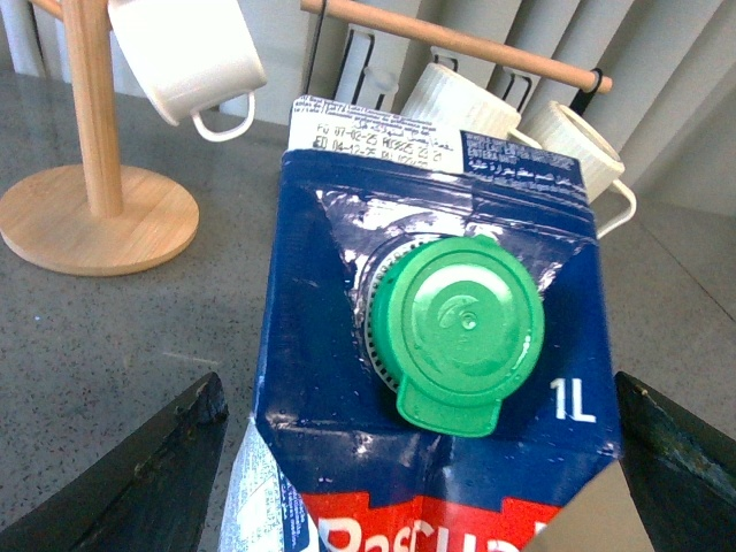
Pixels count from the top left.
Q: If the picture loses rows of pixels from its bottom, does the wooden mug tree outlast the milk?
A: yes
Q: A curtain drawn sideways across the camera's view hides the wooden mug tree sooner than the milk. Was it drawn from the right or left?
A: left
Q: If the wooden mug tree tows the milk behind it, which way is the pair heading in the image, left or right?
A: left
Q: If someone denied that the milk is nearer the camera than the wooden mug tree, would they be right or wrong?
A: wrong
